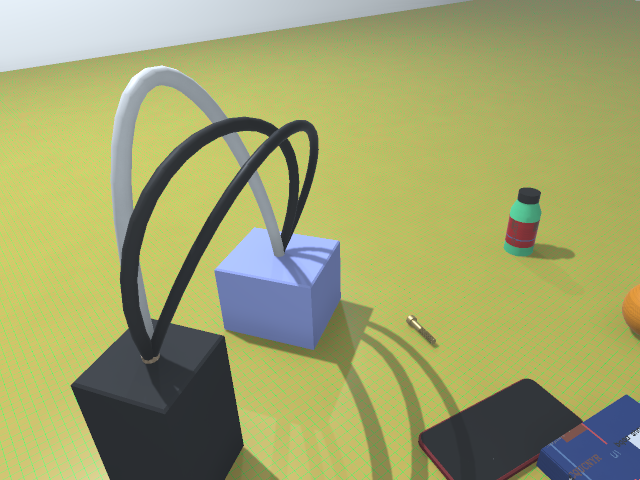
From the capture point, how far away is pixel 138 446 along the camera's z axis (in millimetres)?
378

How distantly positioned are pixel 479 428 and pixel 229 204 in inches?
13.14

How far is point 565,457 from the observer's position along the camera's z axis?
17.11 inches

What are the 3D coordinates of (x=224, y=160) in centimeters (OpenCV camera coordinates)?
(-21.7, -18.0, 112.3)

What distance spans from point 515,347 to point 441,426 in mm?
161

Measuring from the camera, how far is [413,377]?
55.0 centimetres

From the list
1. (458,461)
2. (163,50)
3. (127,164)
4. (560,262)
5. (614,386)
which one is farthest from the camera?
(163,50)

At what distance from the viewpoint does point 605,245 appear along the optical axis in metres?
0.767

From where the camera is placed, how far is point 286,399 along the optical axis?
53.0 cm

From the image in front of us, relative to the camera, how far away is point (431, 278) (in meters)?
0.708

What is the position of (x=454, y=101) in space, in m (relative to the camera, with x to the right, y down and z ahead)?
(0.397, -0.409, 1.462)

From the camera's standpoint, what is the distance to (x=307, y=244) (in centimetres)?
61.8

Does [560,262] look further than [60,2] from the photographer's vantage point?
No

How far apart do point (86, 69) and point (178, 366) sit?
2022 millimetres

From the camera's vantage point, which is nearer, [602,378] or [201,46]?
[602,378]

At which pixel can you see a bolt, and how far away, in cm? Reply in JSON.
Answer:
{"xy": [420, 329], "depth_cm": 60.4}

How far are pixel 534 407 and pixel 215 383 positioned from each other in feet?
1.053

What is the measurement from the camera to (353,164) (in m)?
1.077
